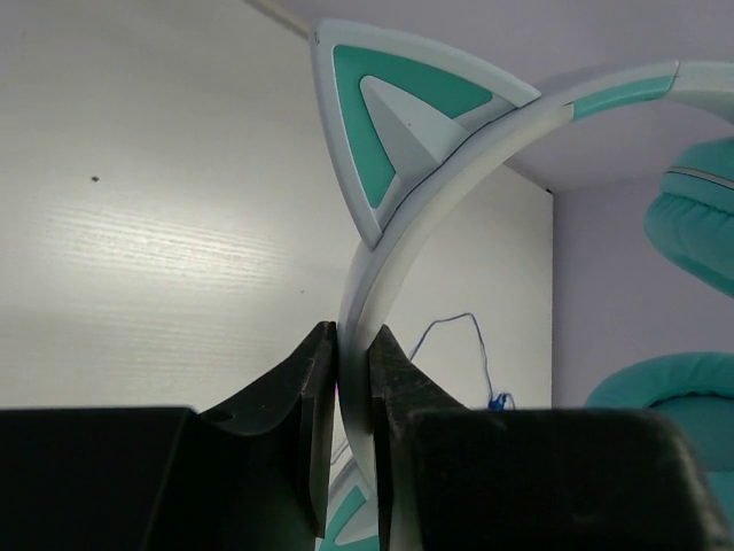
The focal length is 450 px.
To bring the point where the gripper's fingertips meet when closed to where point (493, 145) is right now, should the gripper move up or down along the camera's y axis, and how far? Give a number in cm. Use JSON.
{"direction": "up", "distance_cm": 4.8}

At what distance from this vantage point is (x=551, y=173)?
840 mm

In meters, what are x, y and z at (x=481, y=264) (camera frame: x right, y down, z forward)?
(0.176, -0.028, 0.713)

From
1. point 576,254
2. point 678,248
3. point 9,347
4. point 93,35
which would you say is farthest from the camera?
point 576,254

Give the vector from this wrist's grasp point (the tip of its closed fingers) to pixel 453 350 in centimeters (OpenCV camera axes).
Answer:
(12.6, 8.3, 49.9)

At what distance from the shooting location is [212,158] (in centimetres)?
40.0

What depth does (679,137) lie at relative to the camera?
0.677 meters

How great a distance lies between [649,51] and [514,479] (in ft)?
1.993

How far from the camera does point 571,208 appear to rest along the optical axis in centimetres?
91.3

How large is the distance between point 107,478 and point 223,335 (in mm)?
386

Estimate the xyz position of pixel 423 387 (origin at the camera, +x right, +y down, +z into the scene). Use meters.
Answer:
(0.011, 0.021, 0.090)

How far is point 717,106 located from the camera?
0.108 m

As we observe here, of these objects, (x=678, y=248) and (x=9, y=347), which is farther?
(x=9, y=347)

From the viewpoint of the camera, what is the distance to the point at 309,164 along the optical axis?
47.8cm

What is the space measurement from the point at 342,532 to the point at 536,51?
0.527 m

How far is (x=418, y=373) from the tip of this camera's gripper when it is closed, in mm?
54

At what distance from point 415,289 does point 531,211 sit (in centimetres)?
39.0

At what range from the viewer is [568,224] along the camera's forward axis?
913 millimetres

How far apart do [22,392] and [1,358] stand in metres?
0.026

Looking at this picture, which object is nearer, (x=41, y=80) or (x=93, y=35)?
(x=41, y=80)

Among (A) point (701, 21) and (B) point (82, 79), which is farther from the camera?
(A) point (701, 21)

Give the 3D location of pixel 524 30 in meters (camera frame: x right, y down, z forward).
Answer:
(0.163, -0.265, 0.468)

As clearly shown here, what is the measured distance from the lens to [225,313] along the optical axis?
401mm

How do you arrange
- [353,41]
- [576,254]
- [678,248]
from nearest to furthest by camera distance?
[353,41] → [678,248] → [576,254]

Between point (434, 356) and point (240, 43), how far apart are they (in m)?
0.435

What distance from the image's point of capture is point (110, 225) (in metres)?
0.338

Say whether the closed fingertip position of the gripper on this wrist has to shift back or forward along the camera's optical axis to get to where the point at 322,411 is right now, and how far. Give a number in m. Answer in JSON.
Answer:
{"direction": "back", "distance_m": 0.046}
